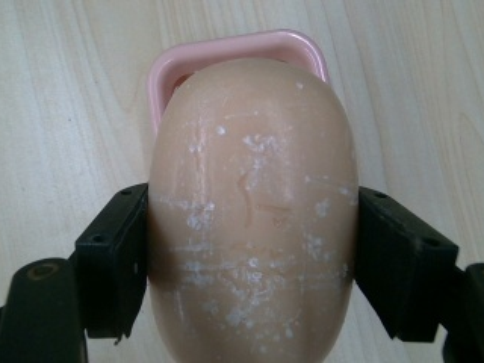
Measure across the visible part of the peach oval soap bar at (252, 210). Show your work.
Real span ≈ 5.0 cm
Opposite edges: (148, 210), (356, 210)
Apparent span = 356 − 148 = 208 px
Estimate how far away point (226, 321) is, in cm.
7.1
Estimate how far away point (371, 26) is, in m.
0.190
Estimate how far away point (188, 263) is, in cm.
7.4
